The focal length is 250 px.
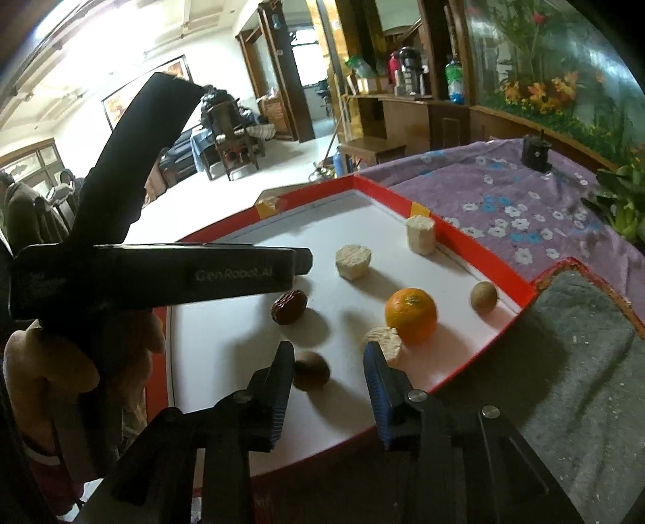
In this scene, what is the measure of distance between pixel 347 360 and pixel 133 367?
4.83 inches

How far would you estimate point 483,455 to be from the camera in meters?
0.05

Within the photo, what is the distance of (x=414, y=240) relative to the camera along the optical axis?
205mm

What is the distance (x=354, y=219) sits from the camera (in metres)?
0.27

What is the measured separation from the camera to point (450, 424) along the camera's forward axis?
6.3 centimetres

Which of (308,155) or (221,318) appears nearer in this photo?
(221,318)

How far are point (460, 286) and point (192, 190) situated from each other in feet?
11.90

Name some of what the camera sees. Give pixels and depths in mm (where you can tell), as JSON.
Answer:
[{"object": "dark red date", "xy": [288, 306], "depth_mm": 167}, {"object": "brown round fruit", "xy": [484, 296], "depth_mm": 146}, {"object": "grey liner", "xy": [581, 347]}]

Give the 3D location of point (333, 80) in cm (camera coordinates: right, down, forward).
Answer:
(7.1, -179.0, 160.8)

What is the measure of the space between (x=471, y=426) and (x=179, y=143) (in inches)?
193.45

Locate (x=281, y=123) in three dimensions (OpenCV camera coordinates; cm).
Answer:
(-70.4, -263.0, 333.2)

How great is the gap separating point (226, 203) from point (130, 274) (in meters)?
2.50

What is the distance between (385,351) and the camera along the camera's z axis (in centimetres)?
13.3

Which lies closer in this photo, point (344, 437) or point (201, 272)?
point (201, 272)

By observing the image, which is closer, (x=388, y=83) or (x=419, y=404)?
(x=419, y=404)

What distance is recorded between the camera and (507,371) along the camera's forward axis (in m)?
0.12

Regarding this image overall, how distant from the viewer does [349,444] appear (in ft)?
0.32

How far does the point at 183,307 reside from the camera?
20.8cm
